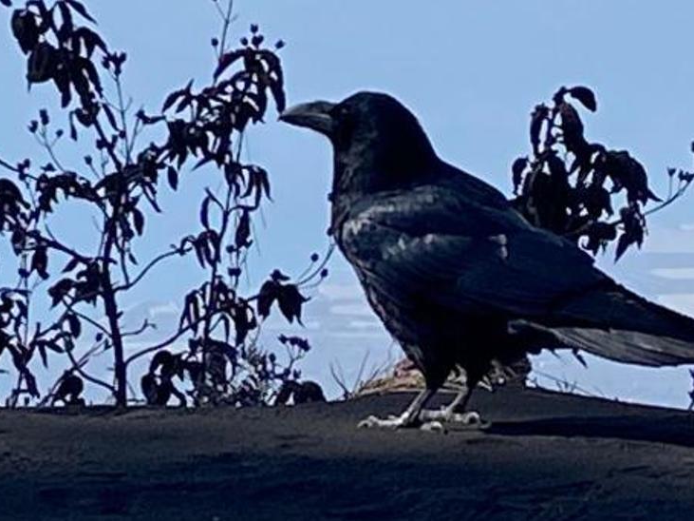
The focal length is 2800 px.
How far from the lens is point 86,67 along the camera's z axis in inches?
416

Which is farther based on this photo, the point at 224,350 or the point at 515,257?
the point at 224,350

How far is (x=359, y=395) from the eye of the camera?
992 centimetres

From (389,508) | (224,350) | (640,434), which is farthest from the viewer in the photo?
(224,350)

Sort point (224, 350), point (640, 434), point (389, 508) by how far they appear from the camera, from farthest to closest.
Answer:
point (224, 350) → point (640, 434) → point (389, 508)

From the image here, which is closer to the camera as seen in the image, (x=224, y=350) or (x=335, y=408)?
(x=335, y=408)

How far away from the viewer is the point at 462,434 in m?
8.05

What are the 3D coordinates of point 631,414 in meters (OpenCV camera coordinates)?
(0.88, 0.48, 8.63)

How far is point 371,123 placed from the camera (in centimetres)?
840

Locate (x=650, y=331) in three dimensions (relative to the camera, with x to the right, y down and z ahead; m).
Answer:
(0.82, 0.19, 7.58)

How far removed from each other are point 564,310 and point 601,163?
9.39ft

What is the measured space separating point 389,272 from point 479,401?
946 millimetres

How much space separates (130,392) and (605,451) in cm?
375

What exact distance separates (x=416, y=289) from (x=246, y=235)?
294cm

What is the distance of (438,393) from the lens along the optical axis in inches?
367

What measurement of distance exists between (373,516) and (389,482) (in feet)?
1.40

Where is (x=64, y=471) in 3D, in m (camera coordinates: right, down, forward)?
(-0.75, 0.55, 7.40)

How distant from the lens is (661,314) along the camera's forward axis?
7637mm

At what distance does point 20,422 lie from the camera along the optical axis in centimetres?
835

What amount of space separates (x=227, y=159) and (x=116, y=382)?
0.97 metres

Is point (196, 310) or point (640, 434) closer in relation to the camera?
point (640, 434)

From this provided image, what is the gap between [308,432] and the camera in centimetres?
816

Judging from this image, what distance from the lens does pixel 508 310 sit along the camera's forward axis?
7866 mm
